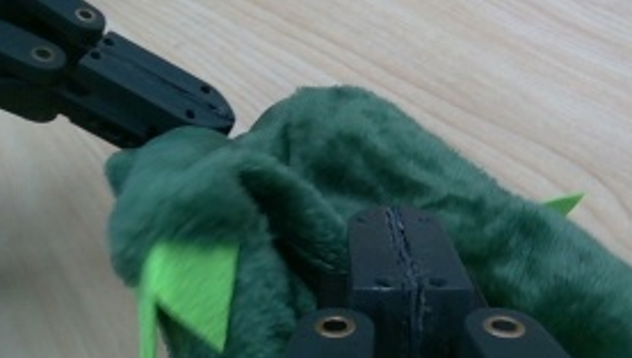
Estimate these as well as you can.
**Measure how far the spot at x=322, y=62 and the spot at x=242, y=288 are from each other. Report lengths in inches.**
Approximately 8.6 in

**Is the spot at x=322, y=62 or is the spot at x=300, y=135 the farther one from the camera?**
The spot at x=322, y=62

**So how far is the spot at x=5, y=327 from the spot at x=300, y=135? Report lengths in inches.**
Approximately 6.3 in

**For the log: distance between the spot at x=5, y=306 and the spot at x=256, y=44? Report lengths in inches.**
Approximately 7.8 in

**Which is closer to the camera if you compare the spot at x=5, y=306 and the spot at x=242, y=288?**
The spot at x=242, y=288

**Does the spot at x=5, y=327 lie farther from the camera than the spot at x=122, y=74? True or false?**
True

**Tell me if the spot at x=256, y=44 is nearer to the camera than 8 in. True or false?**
False

